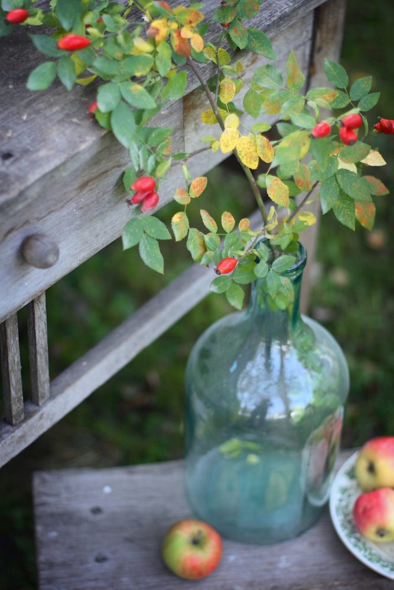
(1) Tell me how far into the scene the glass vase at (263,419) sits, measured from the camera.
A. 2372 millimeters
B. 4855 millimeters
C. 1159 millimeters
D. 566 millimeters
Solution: C. 1159 millimeters
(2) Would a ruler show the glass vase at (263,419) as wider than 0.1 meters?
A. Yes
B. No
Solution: A. Yes
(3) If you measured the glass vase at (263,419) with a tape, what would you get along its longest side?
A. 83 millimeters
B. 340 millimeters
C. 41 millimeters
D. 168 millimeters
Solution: B. 340 millimeters
